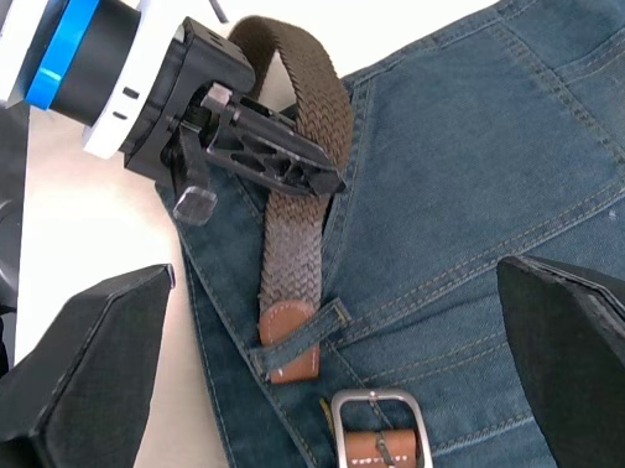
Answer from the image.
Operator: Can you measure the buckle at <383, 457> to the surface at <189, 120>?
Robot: Somewhere around 16.5 centimeters.
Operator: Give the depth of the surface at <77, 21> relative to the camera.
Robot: 16.7 centimeters or so.
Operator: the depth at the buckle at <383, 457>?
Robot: Estimated at 21.1 centimeters.
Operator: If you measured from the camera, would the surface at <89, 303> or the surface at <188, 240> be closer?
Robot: The surface at <89, 303>, it seems.
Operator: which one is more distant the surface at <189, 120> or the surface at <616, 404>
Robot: I'd go with the surface at <189, 120>.
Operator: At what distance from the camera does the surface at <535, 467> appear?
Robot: Estimated at 22.6 centimeters.
